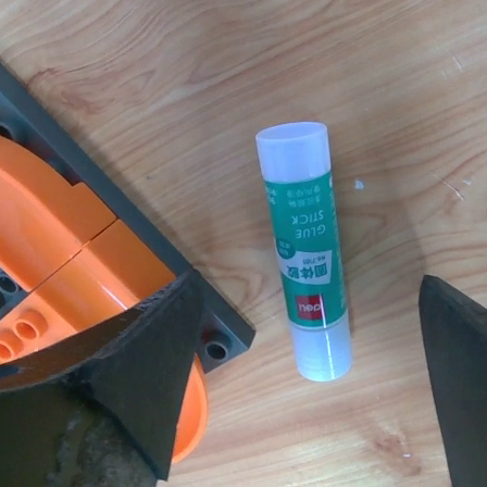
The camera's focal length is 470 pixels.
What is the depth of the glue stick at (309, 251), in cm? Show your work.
True size ≈ 1.8 cm
Opposite edges: (278, 257), (339, 247)
Size in pixels = √((339 − 278)² + (257 − 247)²) = 62 px
Distance = focal length × true size / size in pixels = 470 × 1.8 / 62 = 13.6 cm
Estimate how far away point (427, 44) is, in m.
0.122
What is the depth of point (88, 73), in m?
0.141
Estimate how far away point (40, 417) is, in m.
0.061
